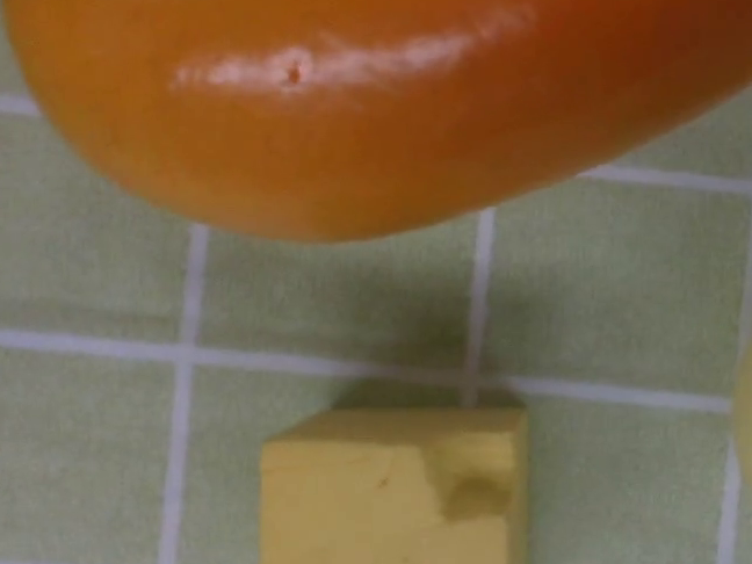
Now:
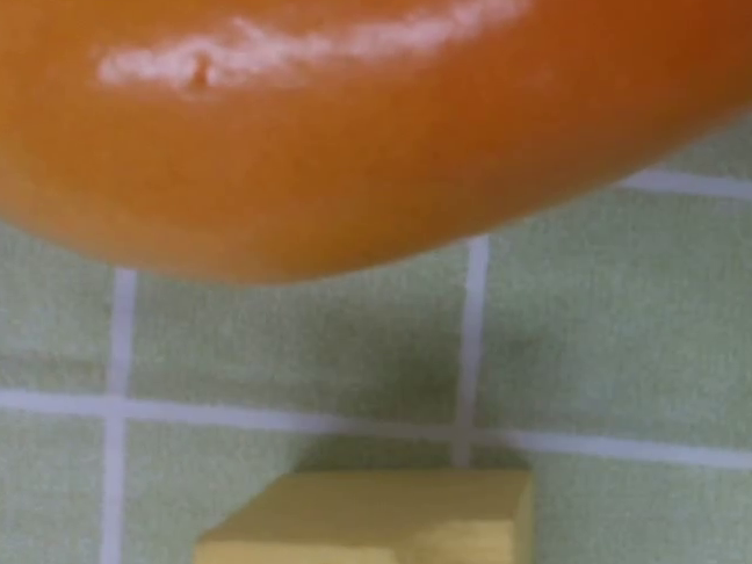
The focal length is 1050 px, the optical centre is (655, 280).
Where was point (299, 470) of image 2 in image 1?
[336, 408]
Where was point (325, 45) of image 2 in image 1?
[385, 52]
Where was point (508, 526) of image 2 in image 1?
[510, 437]
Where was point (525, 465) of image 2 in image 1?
[521, 405]
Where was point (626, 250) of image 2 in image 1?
[605, 230]
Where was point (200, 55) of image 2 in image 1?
[294, 58]
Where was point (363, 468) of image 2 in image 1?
[389, 406]
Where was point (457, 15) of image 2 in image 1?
[481, 33]
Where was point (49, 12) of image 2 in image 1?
[181, 26]
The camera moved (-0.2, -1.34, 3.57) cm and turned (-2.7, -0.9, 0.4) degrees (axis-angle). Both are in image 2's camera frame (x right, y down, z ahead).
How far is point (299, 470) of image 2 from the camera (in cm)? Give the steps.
In image 1: (336, 408)
Lens distortion: small
Corrected for the turn = (336, 408) rotated by (2.7, 0.9, -0.4) degrees = (356, 360)
Shift in y = 360 - 470 = -110 px
Pixels from centre = 360 - 280 = 80 px
Depth = (focal length · move down - pixels from centre · move ahead) / shift = (1050 · (-1.34) - 80 · 3.57) / (-110) = (-1407 - 285.6) / (-110) = -1692.6 / (-110) = 15.4 cm
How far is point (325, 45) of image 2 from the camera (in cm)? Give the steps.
In image 1: (385, 52)
Lens distortion: small
Corrected for the turn = (385, 52) rotated by (2.7, 0.9, -0.4) degrees = (398, 2)
Shift in x = 398 - 325 = 73 px
Pixels from centre = 398 - 655 = -257 px
Depth = (focal length · move right - pixels from centre · move ahead) / shift = (1050 · (-0.2) - (-257) · 3.57) / 73 = (-210 - (-917.49)) / 73 = 707.49 / 73 = 9.7 cm
